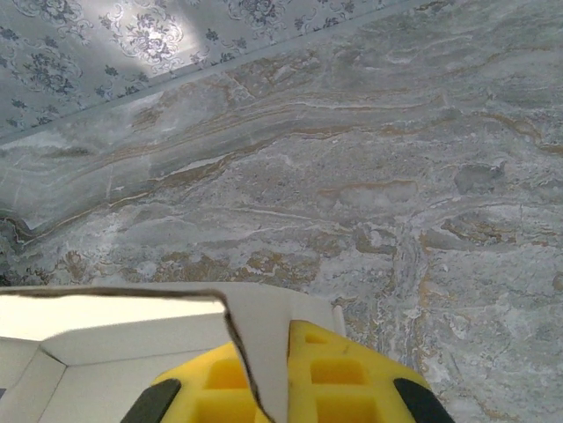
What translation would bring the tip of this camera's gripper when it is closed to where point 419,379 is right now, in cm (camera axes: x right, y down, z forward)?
(2.5, -0.4, -2.9)

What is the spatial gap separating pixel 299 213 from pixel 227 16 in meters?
0.221

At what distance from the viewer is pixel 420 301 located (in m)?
0.201

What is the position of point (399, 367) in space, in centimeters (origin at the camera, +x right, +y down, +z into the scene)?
(2.3, 3.1, 6.8)

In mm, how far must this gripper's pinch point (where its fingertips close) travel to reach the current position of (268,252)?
146

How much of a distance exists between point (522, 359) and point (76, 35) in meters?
0.431

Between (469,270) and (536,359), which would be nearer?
(536,359)

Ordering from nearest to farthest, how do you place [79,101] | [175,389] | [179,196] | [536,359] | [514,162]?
[175,389]
[536,359]
[514,162]
[179,196]
[79,101]

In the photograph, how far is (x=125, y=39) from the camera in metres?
0.337

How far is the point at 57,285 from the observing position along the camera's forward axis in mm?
275

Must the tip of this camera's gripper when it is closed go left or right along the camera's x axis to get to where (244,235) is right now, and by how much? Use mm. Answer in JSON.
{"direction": "left", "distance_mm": 28}

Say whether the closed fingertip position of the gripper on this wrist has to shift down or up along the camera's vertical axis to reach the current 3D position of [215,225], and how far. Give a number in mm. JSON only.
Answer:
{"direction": "up", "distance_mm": 25}

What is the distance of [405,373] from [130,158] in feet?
1.019

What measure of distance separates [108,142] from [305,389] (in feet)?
1.114

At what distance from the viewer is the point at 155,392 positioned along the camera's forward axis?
0.200 ft

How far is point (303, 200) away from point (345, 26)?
0.197 m

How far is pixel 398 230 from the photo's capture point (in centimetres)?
22.3

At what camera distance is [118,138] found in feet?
1.096

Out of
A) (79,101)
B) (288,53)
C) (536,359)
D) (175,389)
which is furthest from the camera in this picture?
(79,101)

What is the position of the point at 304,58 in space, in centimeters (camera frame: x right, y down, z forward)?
(2.1, -14.3, 32.1)

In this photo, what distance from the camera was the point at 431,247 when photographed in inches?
8.41

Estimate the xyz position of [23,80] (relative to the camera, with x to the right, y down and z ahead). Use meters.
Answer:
(-0.271, -0.137, 0.356)

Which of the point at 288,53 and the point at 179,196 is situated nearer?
the point at 179,196

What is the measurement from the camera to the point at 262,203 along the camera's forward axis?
259 mm

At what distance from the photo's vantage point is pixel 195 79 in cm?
34.7

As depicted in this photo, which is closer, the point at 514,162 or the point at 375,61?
the point at 514,162

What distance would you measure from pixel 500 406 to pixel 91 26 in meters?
0.425
